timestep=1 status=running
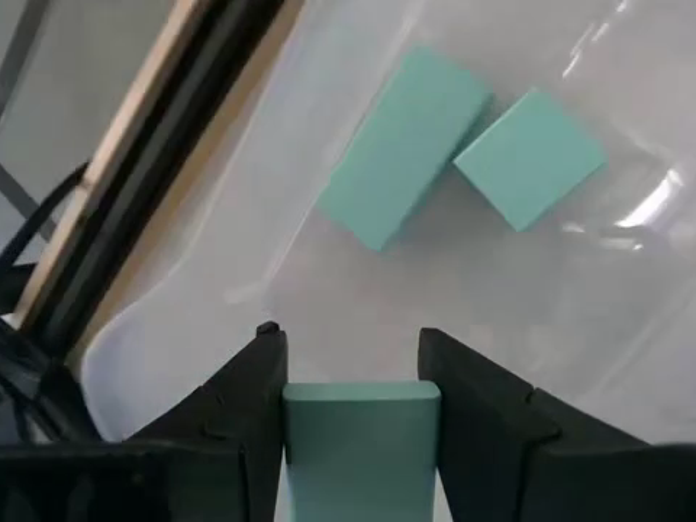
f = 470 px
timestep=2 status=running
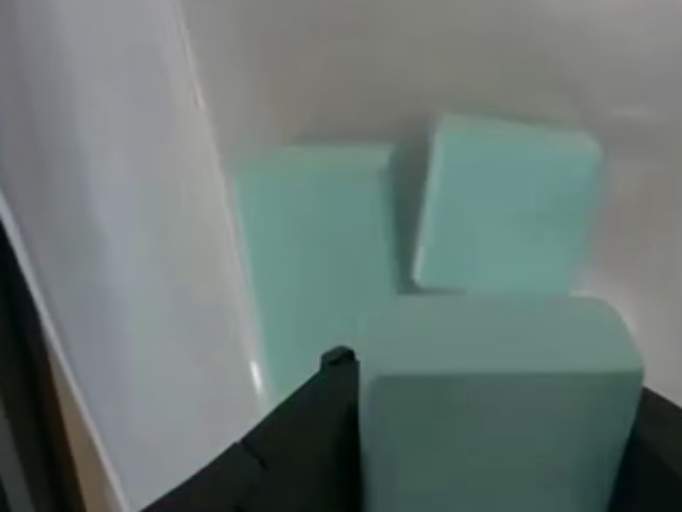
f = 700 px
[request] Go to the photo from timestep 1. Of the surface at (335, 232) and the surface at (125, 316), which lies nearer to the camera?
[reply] surface at (335, 232)
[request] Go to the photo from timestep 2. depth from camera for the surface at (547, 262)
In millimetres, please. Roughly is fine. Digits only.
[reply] 131
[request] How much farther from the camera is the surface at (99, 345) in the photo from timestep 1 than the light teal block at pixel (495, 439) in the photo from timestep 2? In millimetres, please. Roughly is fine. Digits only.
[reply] 163
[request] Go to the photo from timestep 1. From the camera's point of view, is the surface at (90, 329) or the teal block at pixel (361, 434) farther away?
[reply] surface at (90, 329)
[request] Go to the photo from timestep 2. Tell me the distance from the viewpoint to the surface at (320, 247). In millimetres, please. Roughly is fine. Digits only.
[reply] 142
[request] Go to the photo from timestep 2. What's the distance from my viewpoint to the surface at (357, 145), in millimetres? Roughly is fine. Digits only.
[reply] 139
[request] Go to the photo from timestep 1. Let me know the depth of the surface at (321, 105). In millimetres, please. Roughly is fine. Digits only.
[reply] 189
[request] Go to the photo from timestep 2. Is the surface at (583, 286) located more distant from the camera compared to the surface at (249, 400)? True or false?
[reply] False.
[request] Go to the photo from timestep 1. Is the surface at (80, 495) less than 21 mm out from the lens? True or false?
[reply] False.
